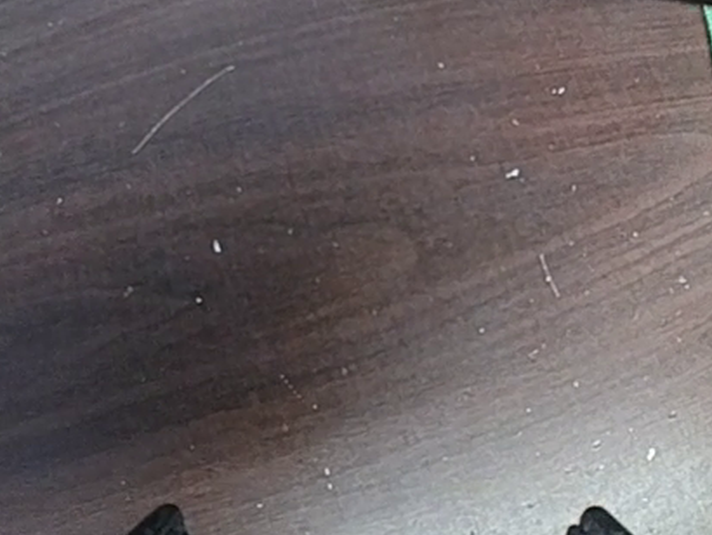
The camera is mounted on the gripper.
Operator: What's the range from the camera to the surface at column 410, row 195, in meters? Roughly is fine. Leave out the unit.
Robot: 0.23
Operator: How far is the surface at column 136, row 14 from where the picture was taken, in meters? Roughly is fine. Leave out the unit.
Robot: 0.24
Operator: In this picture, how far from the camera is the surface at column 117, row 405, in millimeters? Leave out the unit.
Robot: 207
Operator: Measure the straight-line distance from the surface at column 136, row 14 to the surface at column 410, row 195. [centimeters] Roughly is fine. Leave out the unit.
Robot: 15
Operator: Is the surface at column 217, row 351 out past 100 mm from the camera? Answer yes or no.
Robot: Yes.
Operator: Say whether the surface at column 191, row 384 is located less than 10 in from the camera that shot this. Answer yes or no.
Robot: Yes.
